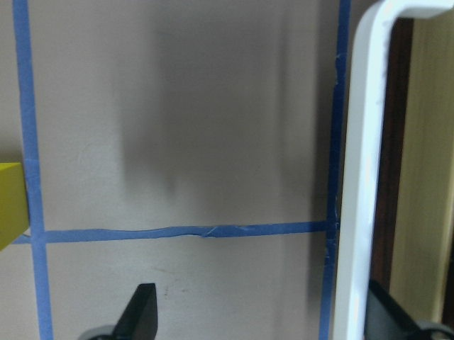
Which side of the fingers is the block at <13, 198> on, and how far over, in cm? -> left 16.2
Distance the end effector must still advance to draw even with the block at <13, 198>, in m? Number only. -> 0.069
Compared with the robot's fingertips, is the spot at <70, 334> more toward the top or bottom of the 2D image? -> bottom
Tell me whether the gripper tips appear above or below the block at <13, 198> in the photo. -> below
